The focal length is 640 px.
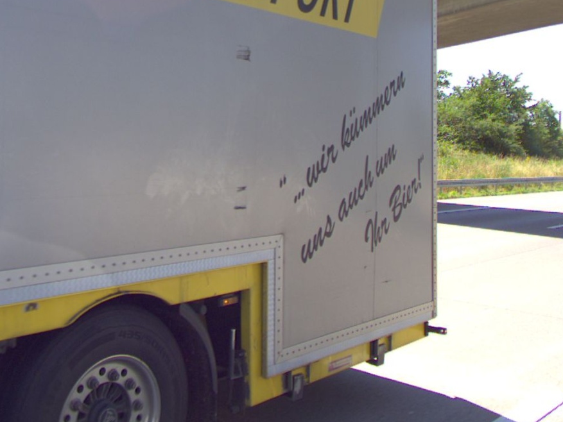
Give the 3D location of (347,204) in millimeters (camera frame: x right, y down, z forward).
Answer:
(332, -41, 3609)

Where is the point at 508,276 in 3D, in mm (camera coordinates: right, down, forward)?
(2758, 757, 8922)

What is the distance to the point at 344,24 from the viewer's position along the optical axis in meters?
3.52

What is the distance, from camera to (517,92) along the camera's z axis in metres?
61.0

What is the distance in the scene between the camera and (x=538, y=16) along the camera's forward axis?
19.2 metres

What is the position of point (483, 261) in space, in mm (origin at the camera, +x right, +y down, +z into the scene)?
(2802, 664, 10066)

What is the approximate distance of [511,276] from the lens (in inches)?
352

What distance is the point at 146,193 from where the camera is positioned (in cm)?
245

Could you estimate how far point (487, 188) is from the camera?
32.1 meters

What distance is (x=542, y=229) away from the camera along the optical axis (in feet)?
49.8

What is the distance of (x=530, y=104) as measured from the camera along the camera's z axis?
6246 centimetres

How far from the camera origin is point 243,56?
2883 mm
